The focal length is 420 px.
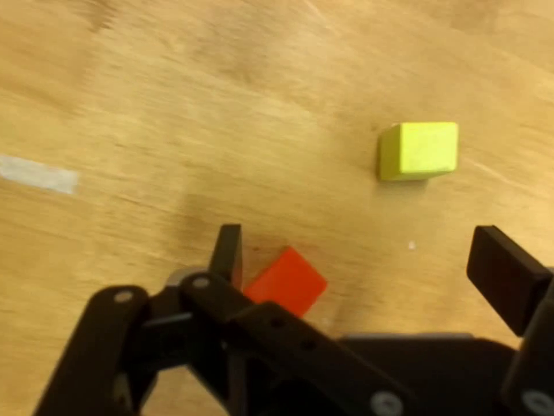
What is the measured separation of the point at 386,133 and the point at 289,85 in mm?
64

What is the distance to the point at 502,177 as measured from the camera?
27.7cm

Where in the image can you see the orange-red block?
(292, 282)

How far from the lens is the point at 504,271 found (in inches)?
5.41

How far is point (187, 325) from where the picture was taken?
112 millimetres

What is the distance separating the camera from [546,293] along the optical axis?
0.362 ft

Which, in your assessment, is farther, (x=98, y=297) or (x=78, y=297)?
(x=78, y=297)

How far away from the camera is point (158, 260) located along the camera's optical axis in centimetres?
24.0

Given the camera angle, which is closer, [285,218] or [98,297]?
[98,297]

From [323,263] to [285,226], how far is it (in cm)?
3.3

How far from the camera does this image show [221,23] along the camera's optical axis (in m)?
0.238

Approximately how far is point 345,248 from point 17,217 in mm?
184

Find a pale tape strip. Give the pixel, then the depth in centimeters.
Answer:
(35,174), 22.7 centimeters

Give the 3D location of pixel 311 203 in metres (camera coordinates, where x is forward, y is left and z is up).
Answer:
(0.252, -0.021, 0.003)

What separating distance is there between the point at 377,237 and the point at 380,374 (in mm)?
194

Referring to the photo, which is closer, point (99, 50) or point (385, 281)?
point (99, 50)

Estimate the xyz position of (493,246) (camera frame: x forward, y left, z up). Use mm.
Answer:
(144, -74, -13)

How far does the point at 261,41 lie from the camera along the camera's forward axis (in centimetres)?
24.3

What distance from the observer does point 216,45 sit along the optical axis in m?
0.239
